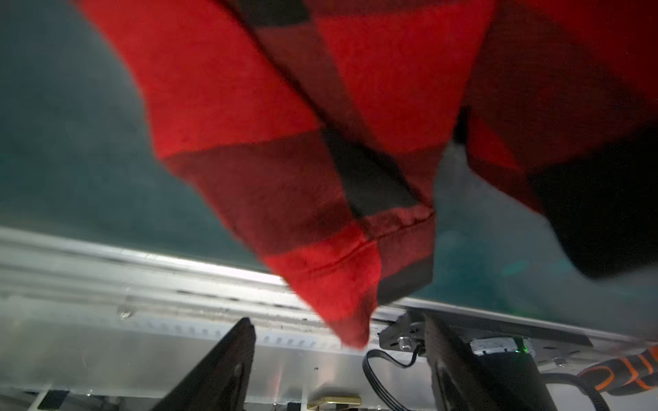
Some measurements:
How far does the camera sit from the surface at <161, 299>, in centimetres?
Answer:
17.0 centimetres
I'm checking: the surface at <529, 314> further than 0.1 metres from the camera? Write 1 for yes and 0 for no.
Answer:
1
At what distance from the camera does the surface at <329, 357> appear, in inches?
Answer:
10.3 inches
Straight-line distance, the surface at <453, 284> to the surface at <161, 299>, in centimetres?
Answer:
20.9 centimetres
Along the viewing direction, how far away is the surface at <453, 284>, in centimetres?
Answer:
15.3 centimetres
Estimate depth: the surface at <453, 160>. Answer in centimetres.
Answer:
8.6 centimetres
